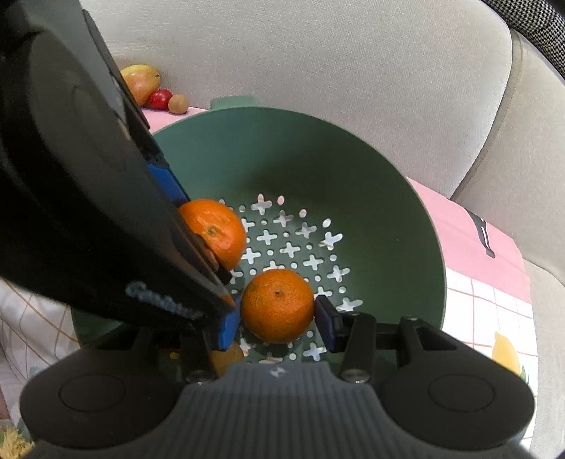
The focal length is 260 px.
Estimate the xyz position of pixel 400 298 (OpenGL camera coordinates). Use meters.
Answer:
(0.069, -0.036, -0.144)

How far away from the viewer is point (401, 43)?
0.203 m

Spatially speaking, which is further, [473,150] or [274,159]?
[473,150]

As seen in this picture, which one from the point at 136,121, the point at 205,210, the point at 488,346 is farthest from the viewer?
the point at 488,346

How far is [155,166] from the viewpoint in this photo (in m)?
0.114

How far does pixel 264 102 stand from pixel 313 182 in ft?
0.480

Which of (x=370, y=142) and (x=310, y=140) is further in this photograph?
(x=370, y=142)

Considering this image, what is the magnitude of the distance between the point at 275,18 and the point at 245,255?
25.3cm

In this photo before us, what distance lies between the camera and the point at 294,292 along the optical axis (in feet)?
0.419

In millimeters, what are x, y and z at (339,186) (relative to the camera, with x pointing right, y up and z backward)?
(39, 37, -181)

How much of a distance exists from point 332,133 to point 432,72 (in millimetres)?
183

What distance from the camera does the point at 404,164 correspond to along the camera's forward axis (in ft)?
0.928

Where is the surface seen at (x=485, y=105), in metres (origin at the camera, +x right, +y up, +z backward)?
(0.240, 0.159, -0.214)

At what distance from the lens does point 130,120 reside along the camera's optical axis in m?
0.087

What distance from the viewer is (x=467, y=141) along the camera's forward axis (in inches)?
9.64

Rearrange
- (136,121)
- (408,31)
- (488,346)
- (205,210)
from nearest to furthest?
(136,121) → (205,210) → (488,346) → (408,31)

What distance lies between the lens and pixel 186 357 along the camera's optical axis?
0.063 m

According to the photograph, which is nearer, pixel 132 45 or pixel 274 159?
pixel 274 159

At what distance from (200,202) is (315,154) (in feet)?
0.286

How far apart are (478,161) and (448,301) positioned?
0.644 feet

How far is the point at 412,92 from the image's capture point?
0.231 meters

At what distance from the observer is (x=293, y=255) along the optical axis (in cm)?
20.2

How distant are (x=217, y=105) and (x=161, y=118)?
0.512 feet
